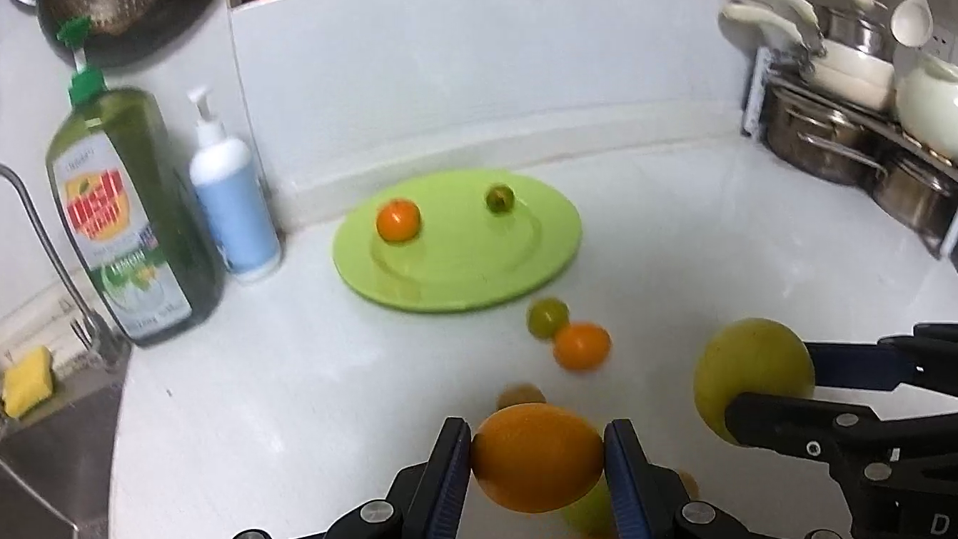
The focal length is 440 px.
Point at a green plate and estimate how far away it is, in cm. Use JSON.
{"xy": [464, 273], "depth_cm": 35.2}
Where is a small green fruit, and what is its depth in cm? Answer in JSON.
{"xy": [499, 199], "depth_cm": 40.3}
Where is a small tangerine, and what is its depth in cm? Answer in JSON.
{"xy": [398, 221], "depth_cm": 36.5}
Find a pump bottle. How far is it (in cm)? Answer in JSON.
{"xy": [234, 205], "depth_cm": 29.6}
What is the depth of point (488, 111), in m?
0.461
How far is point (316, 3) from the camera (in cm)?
29.2
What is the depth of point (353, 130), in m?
0.400
